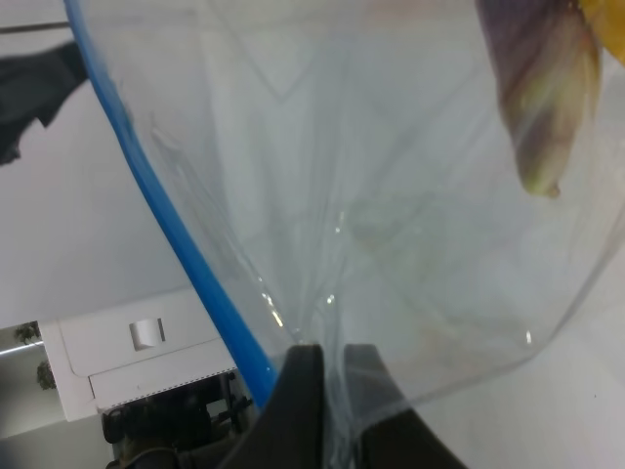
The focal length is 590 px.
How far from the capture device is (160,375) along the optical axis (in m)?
1.284
